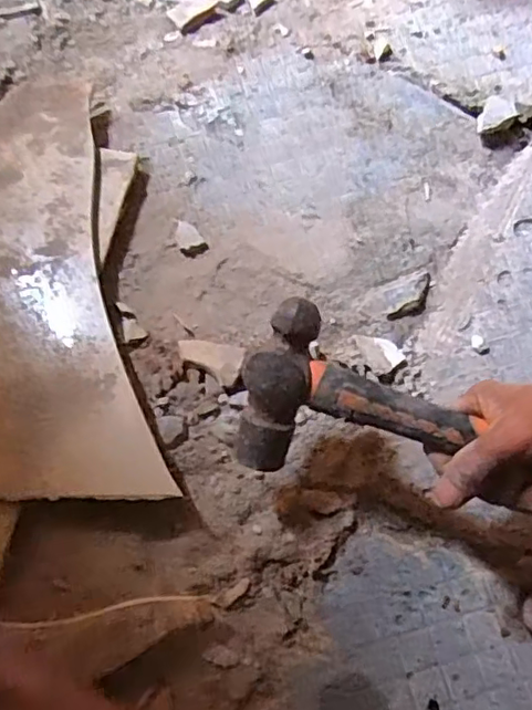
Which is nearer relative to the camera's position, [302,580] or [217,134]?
[302,580]

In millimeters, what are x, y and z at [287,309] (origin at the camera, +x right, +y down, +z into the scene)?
(15, -29, 434)

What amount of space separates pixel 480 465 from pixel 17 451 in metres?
0.332

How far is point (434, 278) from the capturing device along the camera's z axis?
1.916 ft

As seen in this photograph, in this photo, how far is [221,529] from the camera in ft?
1.629

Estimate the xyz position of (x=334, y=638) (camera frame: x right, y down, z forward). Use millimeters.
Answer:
(51, 209, 469)

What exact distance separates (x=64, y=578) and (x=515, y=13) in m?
0.693

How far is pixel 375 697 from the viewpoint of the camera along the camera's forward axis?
451 mm

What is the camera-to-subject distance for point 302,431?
52.0 centimetres

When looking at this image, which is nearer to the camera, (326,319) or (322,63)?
(326,319)

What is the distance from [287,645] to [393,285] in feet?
1.018

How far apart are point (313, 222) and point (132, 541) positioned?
316mm

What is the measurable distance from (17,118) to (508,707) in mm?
638

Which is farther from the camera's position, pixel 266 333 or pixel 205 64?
pixel 205 64

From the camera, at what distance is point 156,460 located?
1.590 ft

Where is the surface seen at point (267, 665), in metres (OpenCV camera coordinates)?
(0.002, 0.225, 0.463)

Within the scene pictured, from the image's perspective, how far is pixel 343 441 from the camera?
0.513 meters

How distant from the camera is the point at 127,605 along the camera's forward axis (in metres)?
0.450

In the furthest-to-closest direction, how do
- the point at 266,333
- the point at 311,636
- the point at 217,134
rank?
the point at 217,134
the point at 266,333
the point at 311,636

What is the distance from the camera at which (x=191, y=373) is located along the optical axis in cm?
53.7

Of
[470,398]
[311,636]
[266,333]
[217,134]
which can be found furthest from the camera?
[217,134]

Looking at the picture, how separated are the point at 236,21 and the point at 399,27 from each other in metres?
0.170

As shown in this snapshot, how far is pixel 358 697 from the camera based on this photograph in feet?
1.485
